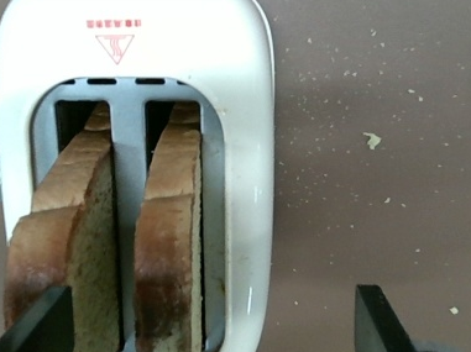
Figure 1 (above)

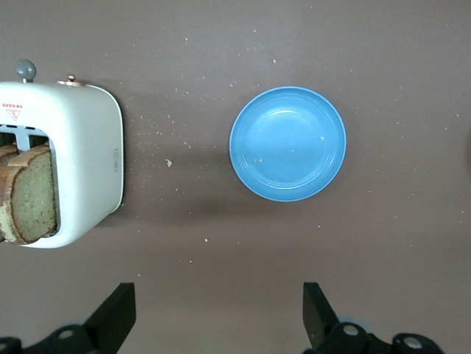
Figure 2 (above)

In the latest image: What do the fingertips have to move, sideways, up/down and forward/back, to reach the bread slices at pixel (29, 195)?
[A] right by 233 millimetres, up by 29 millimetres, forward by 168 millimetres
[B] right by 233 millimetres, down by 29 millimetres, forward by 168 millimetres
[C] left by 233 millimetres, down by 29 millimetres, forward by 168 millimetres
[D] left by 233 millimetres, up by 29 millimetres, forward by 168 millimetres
D
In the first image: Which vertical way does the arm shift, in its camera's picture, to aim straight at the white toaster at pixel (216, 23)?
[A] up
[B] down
A
